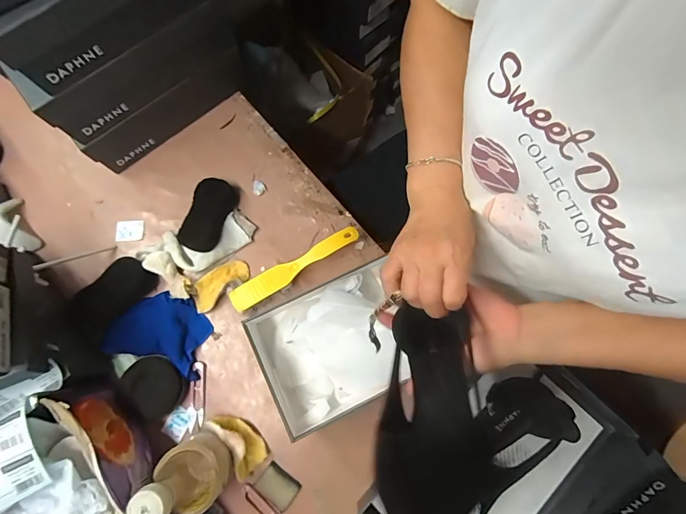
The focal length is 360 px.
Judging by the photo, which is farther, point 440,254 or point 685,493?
point 685,493

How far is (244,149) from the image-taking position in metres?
0.657

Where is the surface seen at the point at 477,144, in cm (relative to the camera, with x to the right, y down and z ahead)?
(11.2, -9.4, 30.3)

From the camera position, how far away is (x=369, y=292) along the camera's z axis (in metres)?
0.611

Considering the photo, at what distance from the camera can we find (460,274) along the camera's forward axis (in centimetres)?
31.7

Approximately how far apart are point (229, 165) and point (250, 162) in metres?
0.037

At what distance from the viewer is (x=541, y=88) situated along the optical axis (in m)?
0.230

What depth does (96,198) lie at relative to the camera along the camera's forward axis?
2.100ft

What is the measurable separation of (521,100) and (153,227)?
599mm

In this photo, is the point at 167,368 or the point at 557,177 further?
the point at 167,368

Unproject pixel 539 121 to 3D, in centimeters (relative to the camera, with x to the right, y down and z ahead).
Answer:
(13.1, -9.0, 24.2)

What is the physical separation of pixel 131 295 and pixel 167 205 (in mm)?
165

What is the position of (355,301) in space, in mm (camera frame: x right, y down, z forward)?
(18, 63, 510)

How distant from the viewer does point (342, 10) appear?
107.8cm

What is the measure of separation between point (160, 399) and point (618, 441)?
63.9 cm

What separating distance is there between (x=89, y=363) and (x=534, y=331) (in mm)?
604

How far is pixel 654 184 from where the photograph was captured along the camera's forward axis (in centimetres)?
19.9

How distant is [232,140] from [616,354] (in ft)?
2.094

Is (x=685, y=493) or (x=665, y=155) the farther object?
(x=685, y=493)

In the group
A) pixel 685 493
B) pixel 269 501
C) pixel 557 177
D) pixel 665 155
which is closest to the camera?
pixel 665 155

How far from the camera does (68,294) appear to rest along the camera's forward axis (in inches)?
21.78

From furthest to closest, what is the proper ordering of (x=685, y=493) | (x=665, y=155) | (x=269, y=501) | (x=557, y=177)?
(x=269, y=501)
(x=685, y=493)
(x=557, y=177)
(x=665, y=155)

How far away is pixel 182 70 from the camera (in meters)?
0.565
